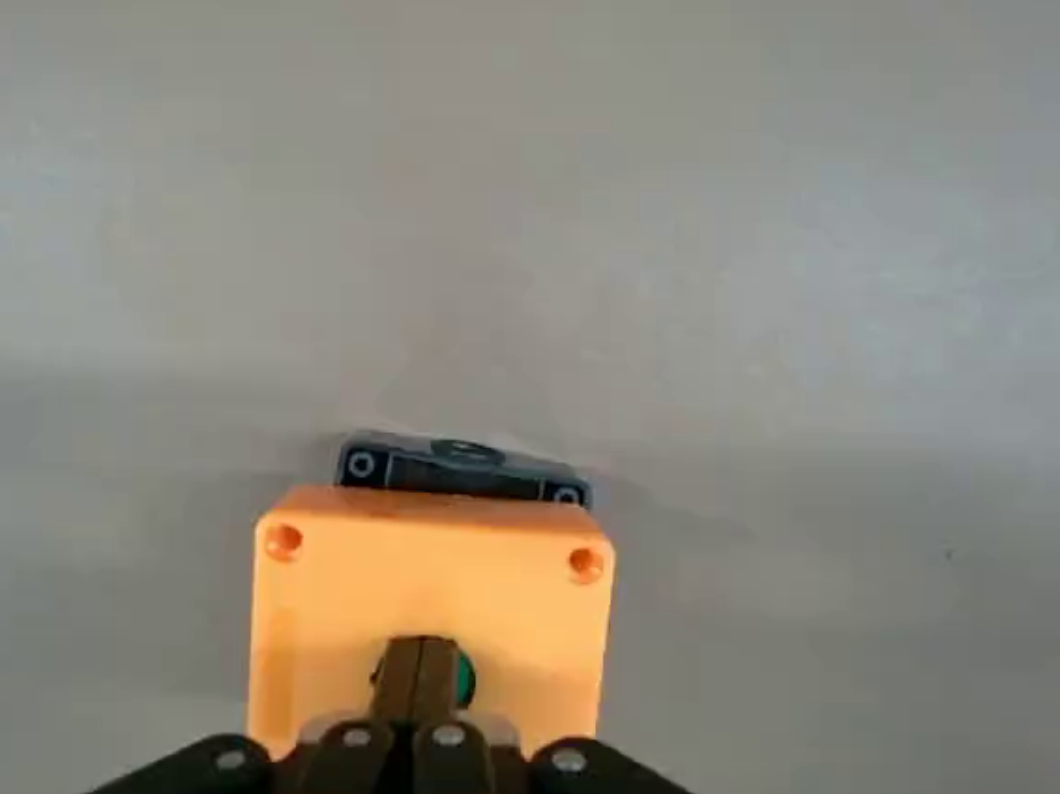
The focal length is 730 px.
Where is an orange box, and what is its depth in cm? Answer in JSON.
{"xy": [362, 568], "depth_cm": 16.0}
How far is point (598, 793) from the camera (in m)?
0.10
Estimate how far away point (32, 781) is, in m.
0.24
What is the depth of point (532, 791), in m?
0.10
